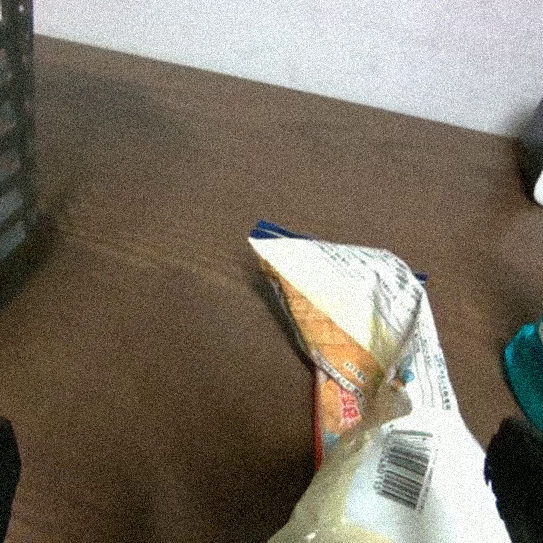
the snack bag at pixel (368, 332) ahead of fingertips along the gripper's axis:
128 mm
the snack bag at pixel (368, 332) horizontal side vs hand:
Right
